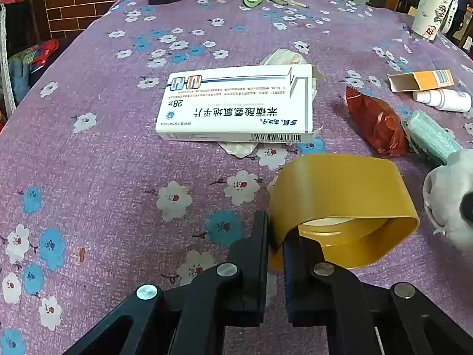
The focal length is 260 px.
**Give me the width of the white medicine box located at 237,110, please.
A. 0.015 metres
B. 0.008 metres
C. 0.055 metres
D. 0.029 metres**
C

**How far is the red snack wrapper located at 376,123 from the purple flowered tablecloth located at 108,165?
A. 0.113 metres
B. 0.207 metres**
B

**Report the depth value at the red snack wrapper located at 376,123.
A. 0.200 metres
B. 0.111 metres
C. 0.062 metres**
A

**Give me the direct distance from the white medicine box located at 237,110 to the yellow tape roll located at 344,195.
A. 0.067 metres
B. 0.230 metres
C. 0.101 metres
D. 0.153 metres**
C

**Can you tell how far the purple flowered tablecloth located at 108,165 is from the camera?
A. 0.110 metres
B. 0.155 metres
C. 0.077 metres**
B

